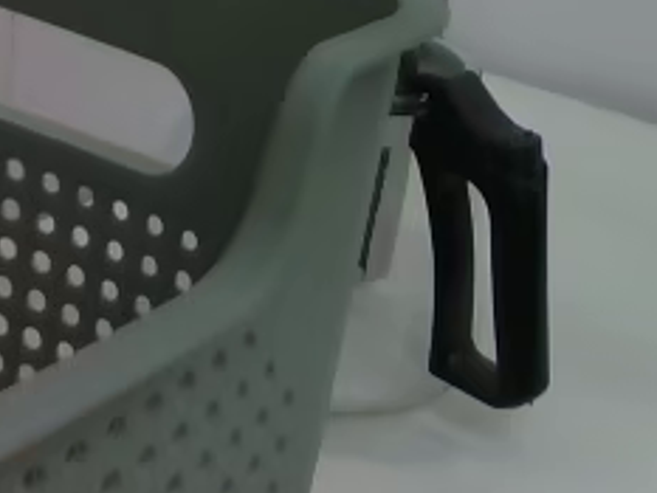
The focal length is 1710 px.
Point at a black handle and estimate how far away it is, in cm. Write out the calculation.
Pixel: (469, 145)
Edges: (475, 75), (490, 404)
Size in the image = √((490 − 475)² + (404 − 75)²) = 329 px
Real size ≈ 10.8 cm
Depth = focal length × real size ÷ size in the image = 1710 × 10.8 ÷ 329 = 56.1 cm
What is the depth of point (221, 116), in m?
0.378
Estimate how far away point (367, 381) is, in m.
0.591
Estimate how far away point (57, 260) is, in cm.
40.7
